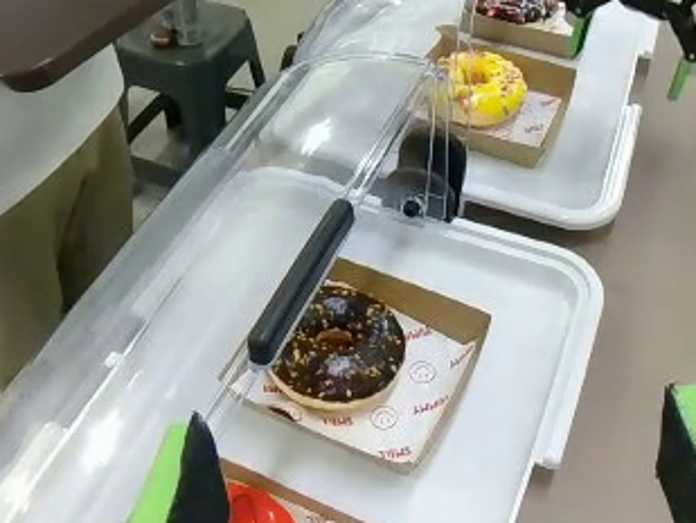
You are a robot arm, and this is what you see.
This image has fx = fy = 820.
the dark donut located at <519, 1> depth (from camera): 83.1 centimeters.
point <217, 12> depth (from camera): 170.4 centimeters.
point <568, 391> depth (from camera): 51.9 centimeters.
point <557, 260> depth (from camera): 59.4 centimeters.
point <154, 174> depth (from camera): 187.8 centimeters.
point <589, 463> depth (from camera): 50.9 centimeters.
